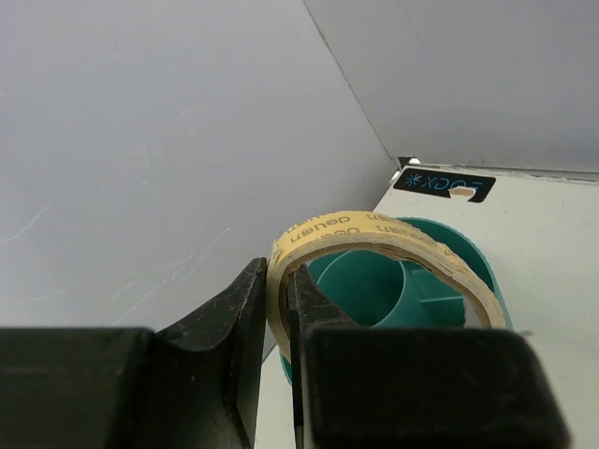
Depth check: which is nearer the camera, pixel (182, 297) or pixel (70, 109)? Pixel (70, 109)
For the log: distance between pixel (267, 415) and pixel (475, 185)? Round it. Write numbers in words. Twelve inches
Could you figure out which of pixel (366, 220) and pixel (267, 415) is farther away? Pixel (267, 415)
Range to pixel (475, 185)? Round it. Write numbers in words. Fifteen inches
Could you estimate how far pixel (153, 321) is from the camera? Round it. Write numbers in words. Fourteen inches
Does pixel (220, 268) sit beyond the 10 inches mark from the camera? Yes
